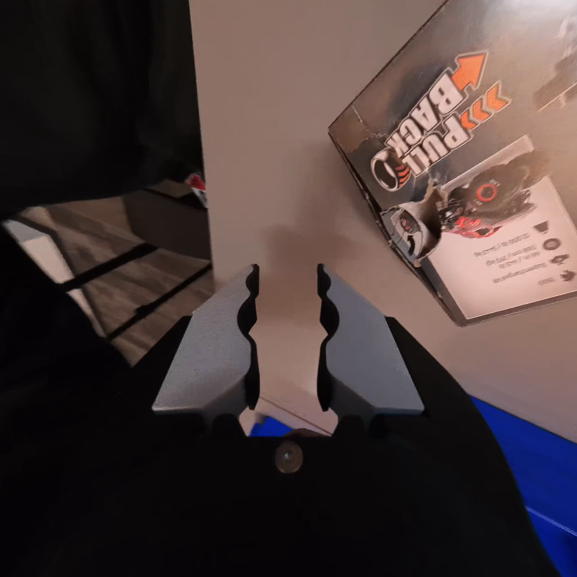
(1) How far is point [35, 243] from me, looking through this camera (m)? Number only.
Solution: 1.892
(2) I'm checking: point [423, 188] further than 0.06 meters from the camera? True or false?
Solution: True
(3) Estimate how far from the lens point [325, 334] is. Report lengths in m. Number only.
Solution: 0.329
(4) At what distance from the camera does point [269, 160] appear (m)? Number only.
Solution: 0.236
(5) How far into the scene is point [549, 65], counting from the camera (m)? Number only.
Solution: 0.085
